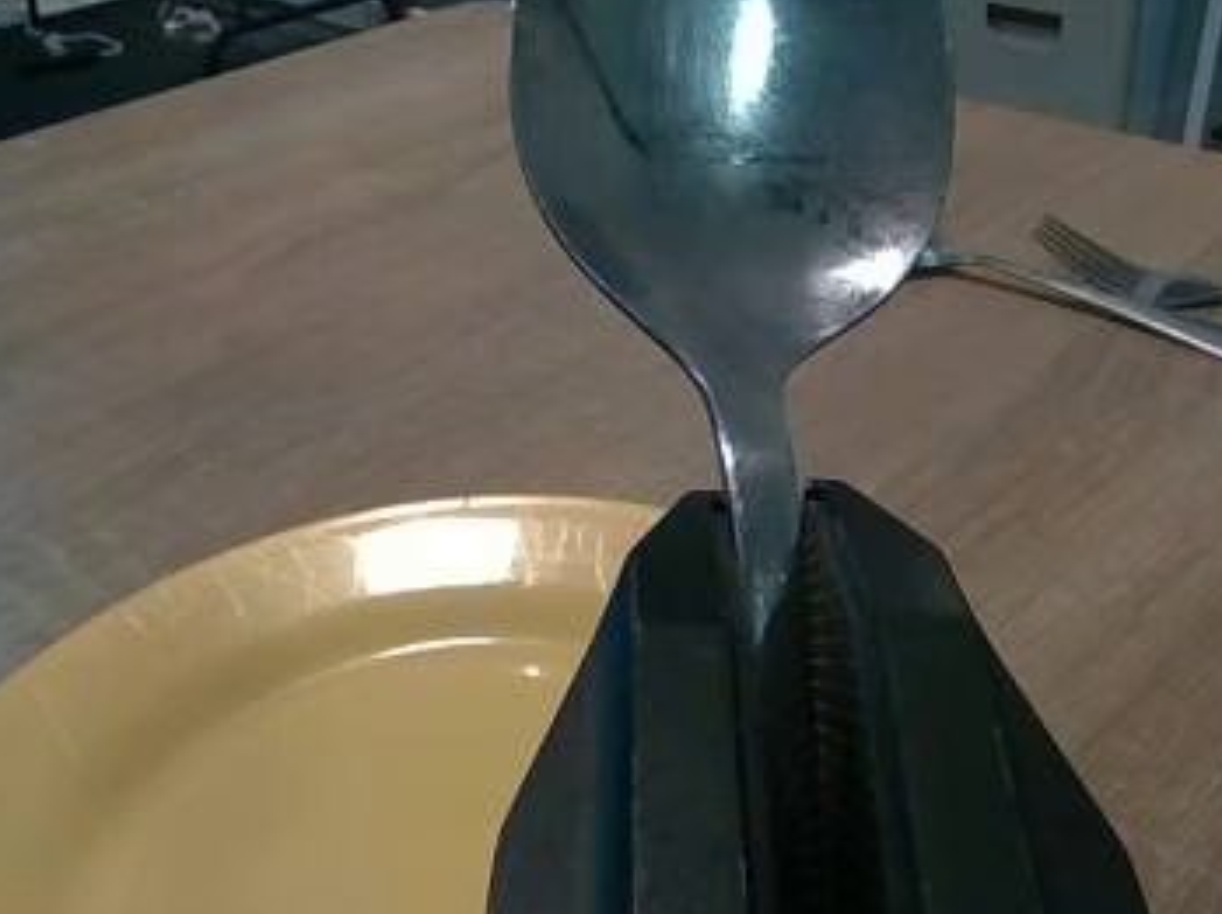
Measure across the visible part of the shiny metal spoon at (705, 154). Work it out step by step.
Real size: about 3.8 cm
Edge pixels: (527, 177), (951, 124)
Apparent size = sqrt((951 - 527)^2 + (177 - 124)^2) = 427 px
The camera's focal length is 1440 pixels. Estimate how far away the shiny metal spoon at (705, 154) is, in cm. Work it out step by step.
Depth = focal length * real size / apparent size = 1440 * 3.8 / 427 = 12.8 cm
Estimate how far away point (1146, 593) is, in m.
0.306
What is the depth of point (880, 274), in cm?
12.4
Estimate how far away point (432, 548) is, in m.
0.307
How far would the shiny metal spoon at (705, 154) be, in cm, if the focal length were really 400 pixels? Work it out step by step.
Depth = focal length * real size / apparent size = 400 * 3.8 / 427 = 3.6 cm
